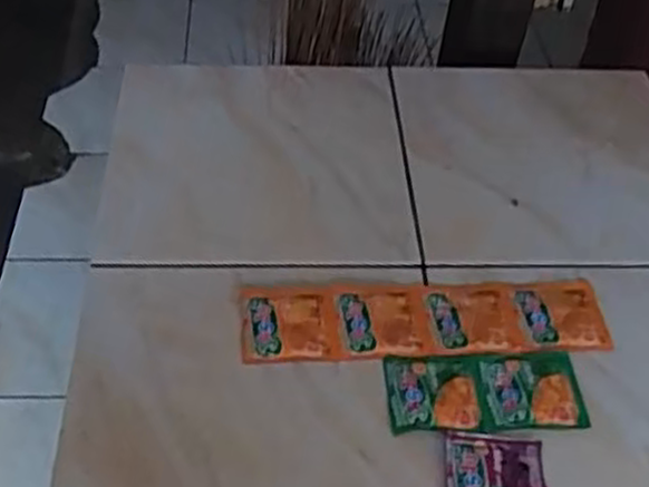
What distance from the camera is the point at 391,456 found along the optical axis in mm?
653

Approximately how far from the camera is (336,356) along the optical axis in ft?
2.327

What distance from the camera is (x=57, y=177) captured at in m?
1.617

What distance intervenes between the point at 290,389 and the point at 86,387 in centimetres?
15.9

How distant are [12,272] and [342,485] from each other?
1.071 metres

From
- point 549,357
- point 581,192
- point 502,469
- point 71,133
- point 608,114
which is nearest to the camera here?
point 502,469

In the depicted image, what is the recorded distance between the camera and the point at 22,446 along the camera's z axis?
4.276 ft

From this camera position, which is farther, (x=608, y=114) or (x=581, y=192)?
(x=608, y=114)

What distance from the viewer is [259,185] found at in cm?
84.3

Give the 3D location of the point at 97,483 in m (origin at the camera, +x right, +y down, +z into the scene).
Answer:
(-0.163, 0.172, 0.622)

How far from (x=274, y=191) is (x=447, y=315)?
0.697 feet

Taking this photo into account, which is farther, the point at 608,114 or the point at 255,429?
the point at 608,114

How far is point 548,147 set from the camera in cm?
89.0

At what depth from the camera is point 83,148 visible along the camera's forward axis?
65.44 inches

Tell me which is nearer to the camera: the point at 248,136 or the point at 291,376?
the point at 291,376

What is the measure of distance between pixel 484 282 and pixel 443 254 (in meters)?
0.045

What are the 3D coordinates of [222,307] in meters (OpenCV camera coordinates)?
(-0.086, 0.054, 0.731)

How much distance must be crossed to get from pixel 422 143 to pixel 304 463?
0.364 m

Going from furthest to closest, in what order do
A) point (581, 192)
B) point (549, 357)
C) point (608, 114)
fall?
point (608, 114) > point (581, 192) > point (549, 357)

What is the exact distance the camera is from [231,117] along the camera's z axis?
874 mm

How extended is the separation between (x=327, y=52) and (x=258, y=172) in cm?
22.0

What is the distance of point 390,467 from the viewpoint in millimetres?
648

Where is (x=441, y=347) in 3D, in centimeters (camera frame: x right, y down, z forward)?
(9.6, 8.6, 72.0)
